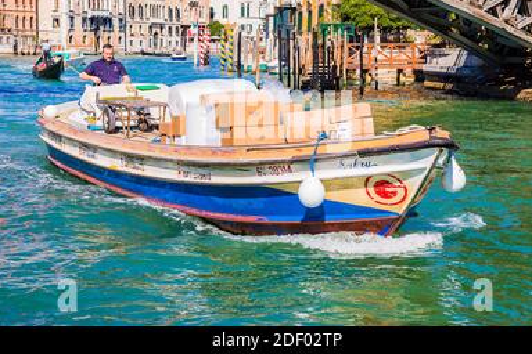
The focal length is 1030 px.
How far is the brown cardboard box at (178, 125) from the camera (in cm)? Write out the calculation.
Endpoints: (178, 115), (178, 135)
Actual span ≈ 18.2 cm
Span in the image = 135 - 115 = 20 px
Depth = focal length * actual span / span in the image = 1030 * 18.2 / 20 = 937.3 cm
